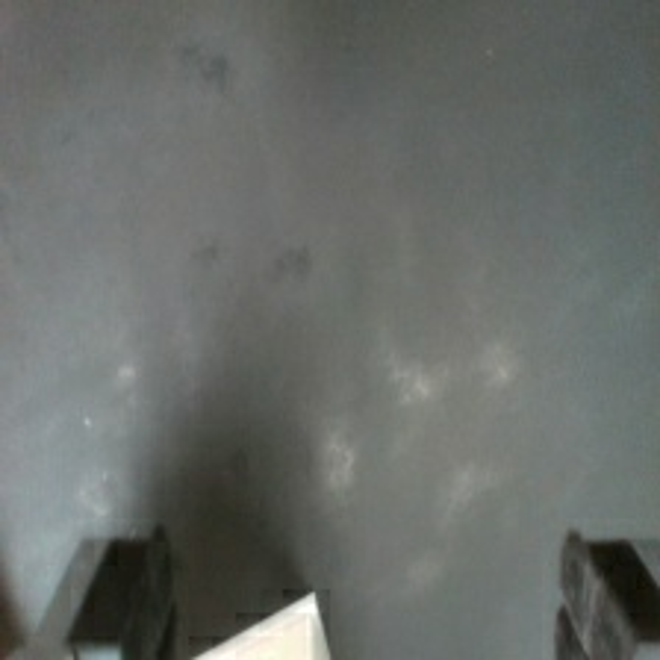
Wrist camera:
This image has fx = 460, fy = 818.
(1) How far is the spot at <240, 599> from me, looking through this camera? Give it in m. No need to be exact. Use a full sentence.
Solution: The estimated depth of the spot at <240, 599> from the camera is 0.17 m.
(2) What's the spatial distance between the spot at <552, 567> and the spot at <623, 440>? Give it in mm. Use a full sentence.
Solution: Going straight from the spot at <552, 567> to the spot at <623, 440> covers 37 mm.
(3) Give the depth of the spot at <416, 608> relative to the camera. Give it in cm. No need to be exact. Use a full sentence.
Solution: From where the picture was taken, the spot at <416, 608> is about 18 cm away.
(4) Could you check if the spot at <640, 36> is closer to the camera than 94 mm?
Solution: No.
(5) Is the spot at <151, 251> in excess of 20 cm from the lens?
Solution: No.
